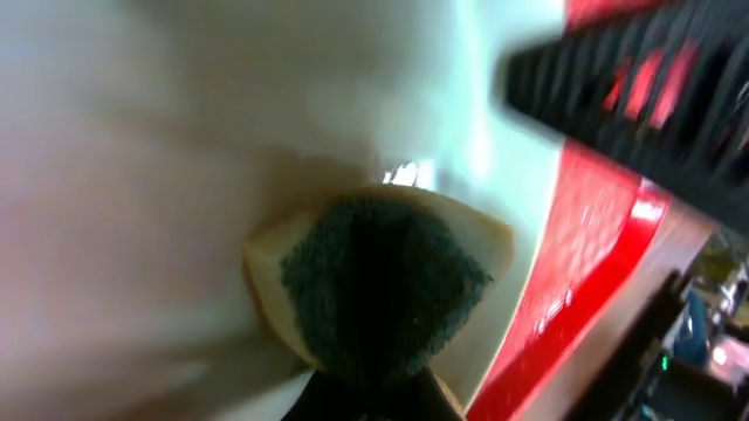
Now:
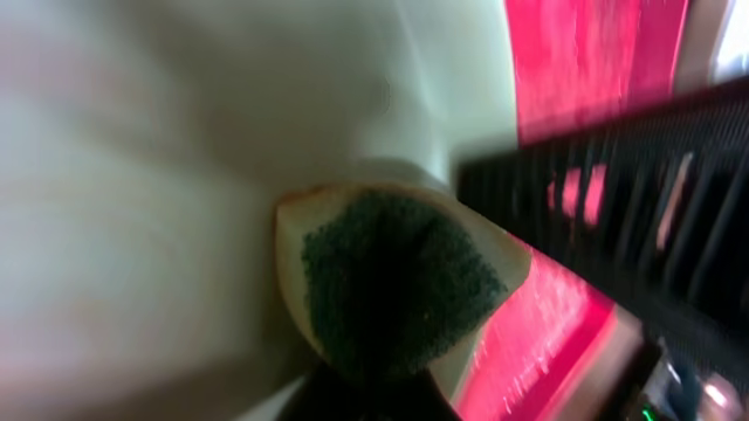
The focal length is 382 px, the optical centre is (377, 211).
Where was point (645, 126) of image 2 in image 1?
moved
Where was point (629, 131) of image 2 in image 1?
moved
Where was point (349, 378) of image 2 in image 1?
on the gripper
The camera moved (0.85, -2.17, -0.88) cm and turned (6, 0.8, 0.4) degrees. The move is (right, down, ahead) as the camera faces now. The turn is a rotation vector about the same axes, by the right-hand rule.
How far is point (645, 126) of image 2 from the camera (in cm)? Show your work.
Same point in image 1: it moved, so can't triangulate
Depth by eye ≈ 7.3 cm
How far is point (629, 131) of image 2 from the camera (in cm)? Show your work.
Same point in image 1: it moved, so can't triangulate
Depth by eye ≈ 7.5 cm
